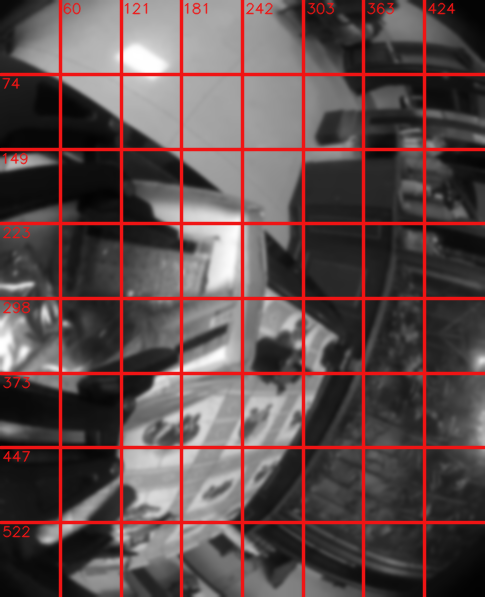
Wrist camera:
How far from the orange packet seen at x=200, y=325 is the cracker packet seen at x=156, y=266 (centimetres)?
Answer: About 6.9 cm, straight-line.
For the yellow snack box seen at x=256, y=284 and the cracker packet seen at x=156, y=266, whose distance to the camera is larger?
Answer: The more distant is the yellow snack box.
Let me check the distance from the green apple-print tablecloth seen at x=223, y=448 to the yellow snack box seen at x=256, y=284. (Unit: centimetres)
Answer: 30.4 cm or so.
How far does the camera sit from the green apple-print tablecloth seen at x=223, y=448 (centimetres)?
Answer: 33.8 cm, roughly.
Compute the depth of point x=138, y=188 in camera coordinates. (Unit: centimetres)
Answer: Estimated at 13.2 cm.
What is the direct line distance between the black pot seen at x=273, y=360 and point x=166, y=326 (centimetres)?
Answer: Estimated: 17.2 cm.
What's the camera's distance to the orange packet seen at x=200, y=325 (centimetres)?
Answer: I'd estimate 19.4 cm.
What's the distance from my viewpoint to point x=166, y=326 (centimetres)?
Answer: The depth is 17.0 cm.
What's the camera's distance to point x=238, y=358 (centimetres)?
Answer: Estimated at 25.5 cm.
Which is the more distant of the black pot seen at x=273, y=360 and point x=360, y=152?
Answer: I think point x=360, y=152.
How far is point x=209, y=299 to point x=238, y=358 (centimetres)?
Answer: Around 9.4 cm.
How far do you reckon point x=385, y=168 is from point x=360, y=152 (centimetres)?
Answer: Looks like 49.5 cm.
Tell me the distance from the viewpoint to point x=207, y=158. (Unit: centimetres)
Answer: The depth is 99.9 cm.
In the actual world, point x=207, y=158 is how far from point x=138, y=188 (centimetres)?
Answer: Roughly 106.9 cm in a straight line.
